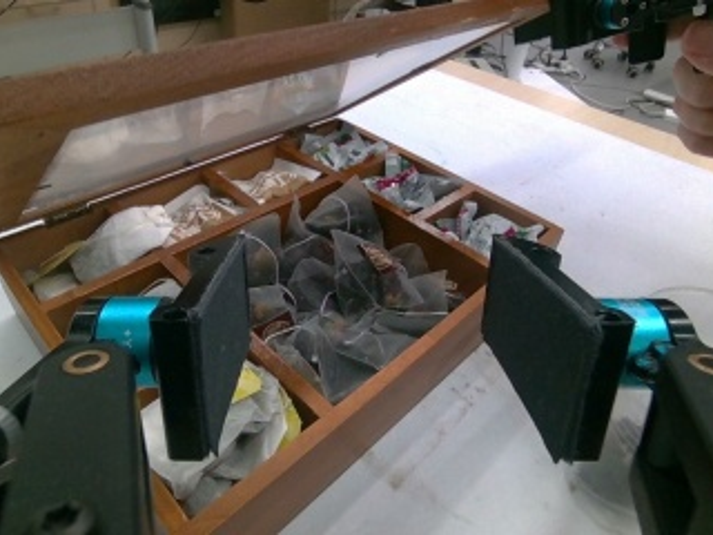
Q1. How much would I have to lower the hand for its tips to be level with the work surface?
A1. 13 cm

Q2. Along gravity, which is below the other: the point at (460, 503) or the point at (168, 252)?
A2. The point at (460, 503)

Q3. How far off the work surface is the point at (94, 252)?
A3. 5 cm

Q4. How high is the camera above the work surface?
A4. 21 cm

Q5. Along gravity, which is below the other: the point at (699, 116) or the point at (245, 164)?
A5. The point at (245, 164)

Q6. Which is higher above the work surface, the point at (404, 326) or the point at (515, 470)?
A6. The point at (404, 326)

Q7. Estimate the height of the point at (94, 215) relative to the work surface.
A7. 5 cm

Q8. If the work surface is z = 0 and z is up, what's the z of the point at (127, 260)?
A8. 5 cm

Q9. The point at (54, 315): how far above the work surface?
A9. 5 cm

